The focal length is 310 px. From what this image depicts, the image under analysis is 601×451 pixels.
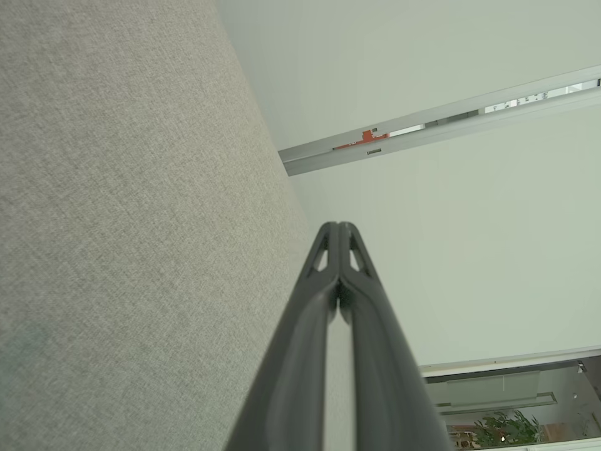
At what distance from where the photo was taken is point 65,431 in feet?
0.47

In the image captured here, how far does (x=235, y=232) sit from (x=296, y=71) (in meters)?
0.53

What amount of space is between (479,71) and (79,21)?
0.69m

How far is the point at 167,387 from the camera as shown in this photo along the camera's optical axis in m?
0.19

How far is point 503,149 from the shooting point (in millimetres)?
677

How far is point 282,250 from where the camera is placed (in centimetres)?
36.4

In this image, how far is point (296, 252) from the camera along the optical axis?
0.41 m

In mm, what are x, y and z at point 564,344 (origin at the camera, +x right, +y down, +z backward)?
(935, 425, -988)

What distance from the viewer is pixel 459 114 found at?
0.66 meters

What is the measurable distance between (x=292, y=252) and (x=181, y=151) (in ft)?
0.64

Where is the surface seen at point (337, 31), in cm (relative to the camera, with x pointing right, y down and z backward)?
(7.6, -40.4, -61.1)

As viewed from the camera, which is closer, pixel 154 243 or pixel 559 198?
pixel 154 243

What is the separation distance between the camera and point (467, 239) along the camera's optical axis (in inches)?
32.65

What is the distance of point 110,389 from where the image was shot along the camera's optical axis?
16.4 cm

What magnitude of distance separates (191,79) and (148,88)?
5.9 centimetres

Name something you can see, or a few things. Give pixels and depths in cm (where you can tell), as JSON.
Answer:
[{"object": "leafy plant", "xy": [503, 428]}, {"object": "metal rail", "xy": [491, 106], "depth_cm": 63.3}]

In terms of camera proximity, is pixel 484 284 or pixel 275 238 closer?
pixel 275 238

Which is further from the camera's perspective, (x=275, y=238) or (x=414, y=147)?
(x=414, y=147)
